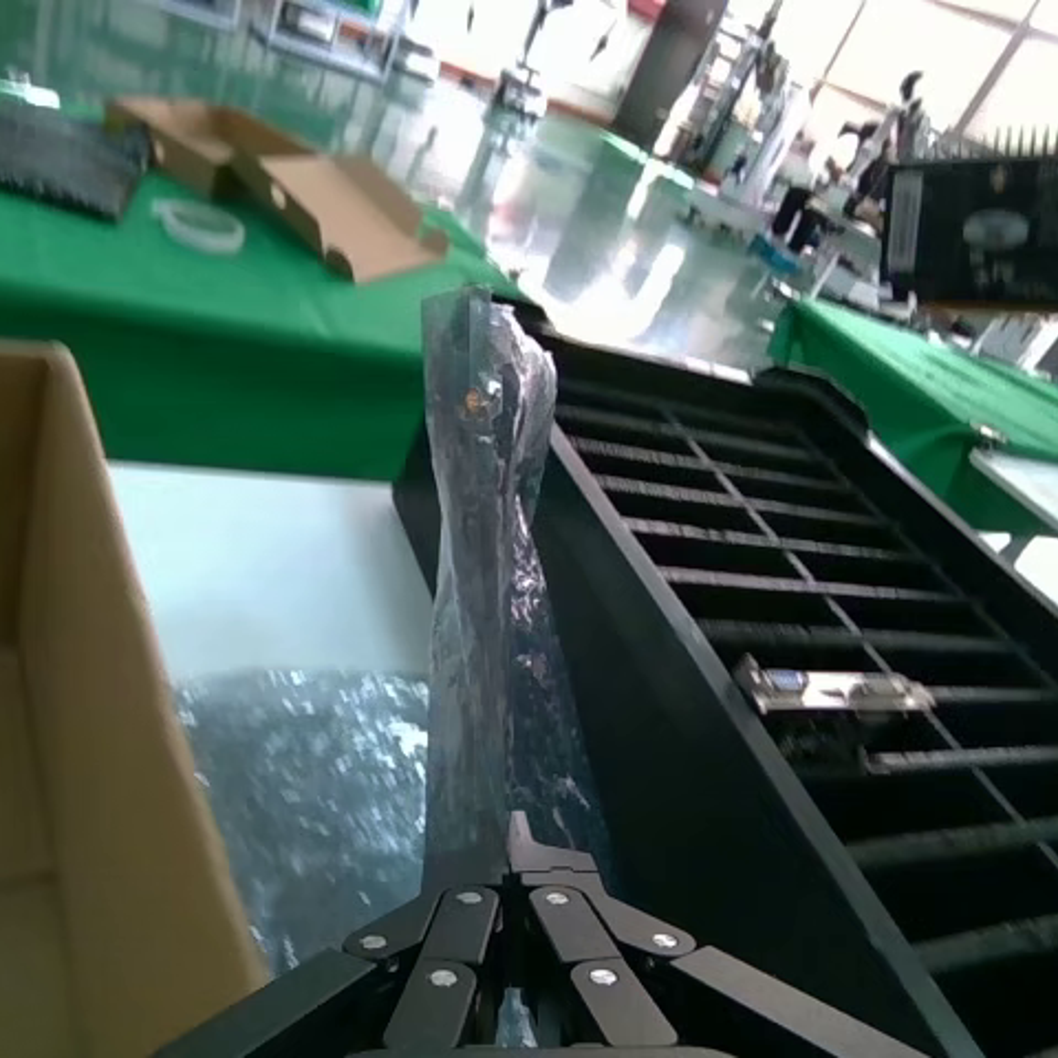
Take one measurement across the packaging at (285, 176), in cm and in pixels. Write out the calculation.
Actual span ≈ 42.9 cm
Opposite edges: (149, 97), (431, 261)
Span in the image = √((431 − 149)² + (261 − 97)²) = 326 px
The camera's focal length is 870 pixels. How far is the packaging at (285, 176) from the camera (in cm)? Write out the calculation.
Depth = focal length × actual span ÷ span in the image = 870 × 42.9 ÷ 326 = 114.5 cm
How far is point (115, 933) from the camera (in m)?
0.26
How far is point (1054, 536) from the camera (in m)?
1.49
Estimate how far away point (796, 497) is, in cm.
58.3
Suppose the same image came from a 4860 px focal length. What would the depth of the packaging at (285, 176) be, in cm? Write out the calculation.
Depth = focal length × actual span ÷ span in the image = 4860 × 42.9 ÷ 326 = 639.6 cm
